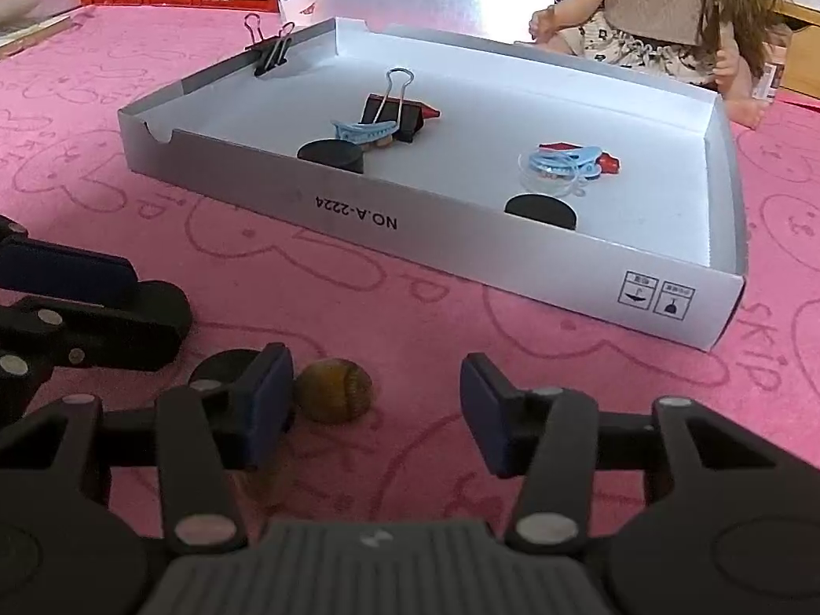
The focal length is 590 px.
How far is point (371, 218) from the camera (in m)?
0.23
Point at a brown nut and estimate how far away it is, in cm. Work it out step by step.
Pixel: (334, 389)
Edges: (334, 357), (334, 426)
Apparent size = 426 - 357 = 69 px
True size ≈ 2.1 cm
Depth = focal length * true size / apparent size = 590 * 2.1 / 69 = 18.0 cm
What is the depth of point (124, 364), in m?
0.17
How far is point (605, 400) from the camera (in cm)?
17.8
